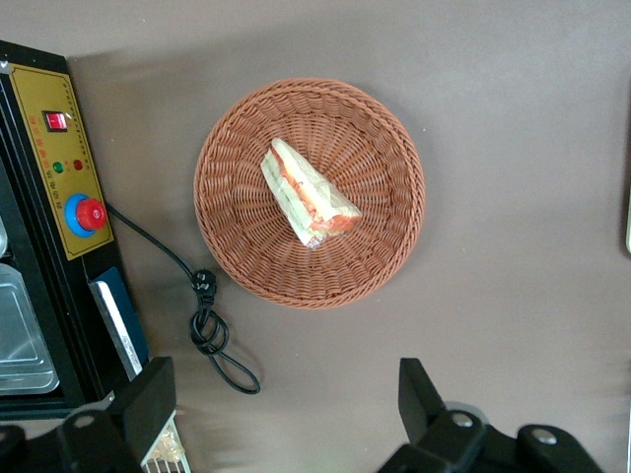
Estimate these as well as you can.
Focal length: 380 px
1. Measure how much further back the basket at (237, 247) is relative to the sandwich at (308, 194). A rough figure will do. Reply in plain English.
4 inches farther.
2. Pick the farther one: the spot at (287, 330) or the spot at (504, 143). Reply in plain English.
That's the spot at (287, 330).
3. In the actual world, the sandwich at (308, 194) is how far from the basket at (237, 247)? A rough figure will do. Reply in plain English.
~6 inches
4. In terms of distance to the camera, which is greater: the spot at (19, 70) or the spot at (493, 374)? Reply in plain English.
It's the spot at (493, 374).
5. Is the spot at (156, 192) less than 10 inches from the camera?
no
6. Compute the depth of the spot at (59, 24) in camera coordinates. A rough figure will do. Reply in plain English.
The depth is 20 inches.
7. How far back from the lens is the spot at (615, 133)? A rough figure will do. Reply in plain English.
It's 19 inches away.
